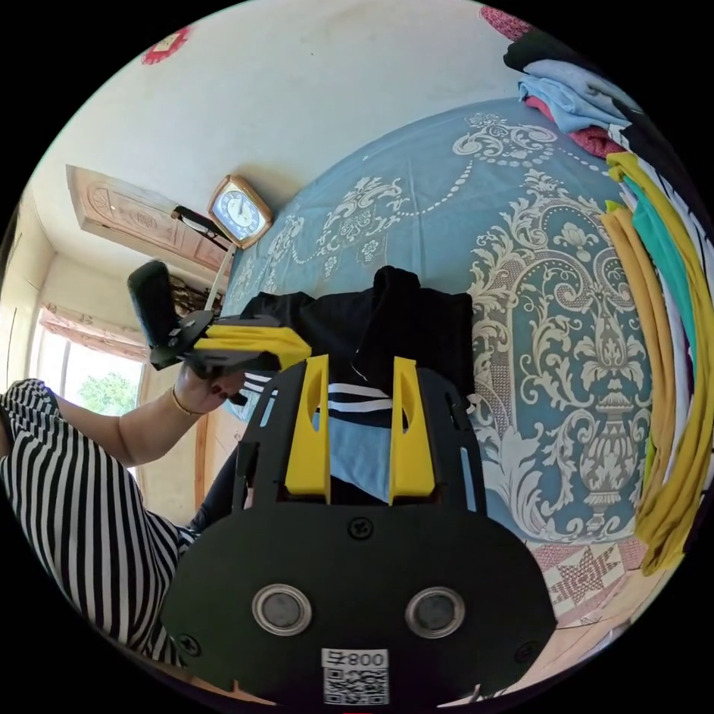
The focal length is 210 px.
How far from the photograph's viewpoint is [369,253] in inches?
12.85

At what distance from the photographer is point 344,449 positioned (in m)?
0.243

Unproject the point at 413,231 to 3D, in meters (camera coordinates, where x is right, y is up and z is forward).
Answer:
(0.083, 0.187, 0.278)

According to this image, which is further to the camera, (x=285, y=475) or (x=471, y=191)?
(x=471, y=191)

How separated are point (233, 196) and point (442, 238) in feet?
3.245

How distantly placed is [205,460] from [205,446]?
0.199 meters

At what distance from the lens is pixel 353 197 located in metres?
0.420

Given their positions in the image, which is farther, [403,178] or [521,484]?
[403,178]

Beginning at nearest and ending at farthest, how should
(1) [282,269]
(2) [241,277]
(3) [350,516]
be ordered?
1. (3) [350,516]
2. (1) [282,269]
3. (2) [241,277]

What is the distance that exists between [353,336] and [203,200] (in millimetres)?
1263

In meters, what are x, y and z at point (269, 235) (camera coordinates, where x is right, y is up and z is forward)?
(-0.357, 0.502, 0.748)

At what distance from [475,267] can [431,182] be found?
0.214m

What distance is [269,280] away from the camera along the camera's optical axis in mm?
587

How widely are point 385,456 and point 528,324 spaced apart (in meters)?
0.195

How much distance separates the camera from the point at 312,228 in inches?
19.86

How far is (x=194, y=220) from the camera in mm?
843

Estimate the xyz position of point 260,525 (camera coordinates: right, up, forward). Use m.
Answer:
(-0.026, -0.044, 0.041)

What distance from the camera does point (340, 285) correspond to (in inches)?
13.87

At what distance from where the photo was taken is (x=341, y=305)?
306mm

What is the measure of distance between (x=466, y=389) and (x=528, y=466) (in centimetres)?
8.7

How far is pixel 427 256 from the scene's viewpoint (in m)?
0.250

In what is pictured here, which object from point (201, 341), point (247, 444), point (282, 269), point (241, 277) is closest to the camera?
point (247, 444)

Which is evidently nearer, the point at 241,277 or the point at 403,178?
the point at 403,178
